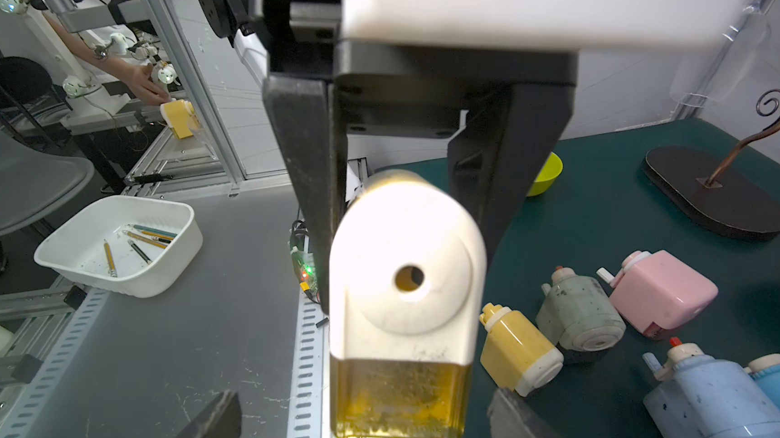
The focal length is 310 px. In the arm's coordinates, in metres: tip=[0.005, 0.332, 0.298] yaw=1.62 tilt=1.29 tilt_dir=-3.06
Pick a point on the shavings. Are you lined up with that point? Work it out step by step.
Shavings: pixel (386, 377)
Where the gripper would land if lowered vertically: (365, 412)
Gap right in the picture ~ 0.007 m
Gap up in the picture ~ 0.007 m
Picture right, in the arm's axes = (cos(yaw), sin(yaw)) = (cos(1.62), sin(1.62)) = (-0.049, 0.999)
Picture up, in the arm's axes = (-sin(yaw), cos(yaw)) = (-0.999, -0.049)
Move = gap right * picture right + gap up * picture up = 0.007 * (-0.049, 0.999) + 0.007 * (-0.999, -0.049) = (-0.007, 0.007) m
Goal = tip + move = (0.005, 0.332) + (-0.007, 0.007) = (-0.002, 0.339) m
Distance to move = sqrt((-0.007)**2 + 0.007**2) = 0.010 m
Lined up (within 0.02 m)? 0.010 < 0.02, so yes
